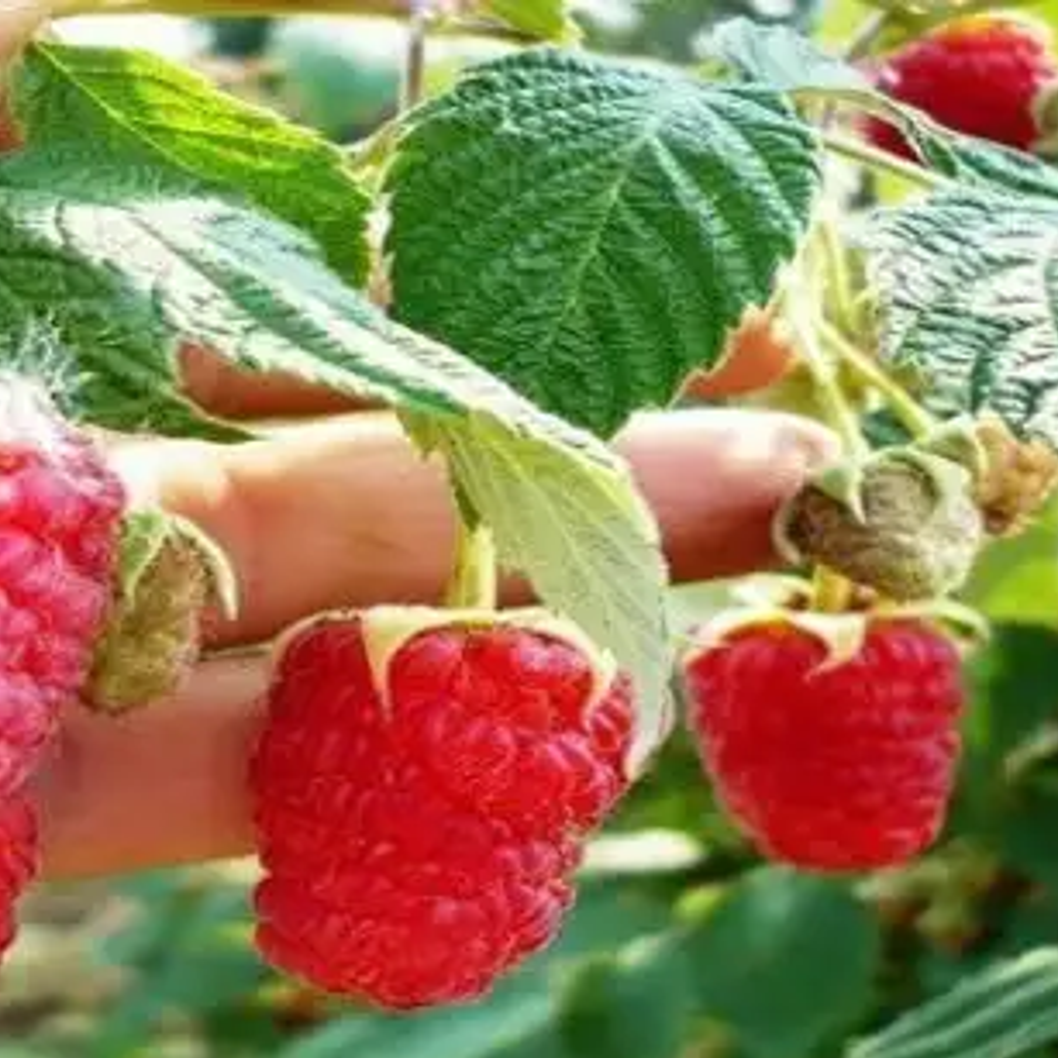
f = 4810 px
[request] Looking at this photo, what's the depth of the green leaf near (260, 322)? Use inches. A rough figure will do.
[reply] It's 13 in away.
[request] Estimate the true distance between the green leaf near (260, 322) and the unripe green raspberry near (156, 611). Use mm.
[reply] Roughly 35 mm in a straight line.
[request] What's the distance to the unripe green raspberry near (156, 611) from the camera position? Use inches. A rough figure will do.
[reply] Maybe 14 in.
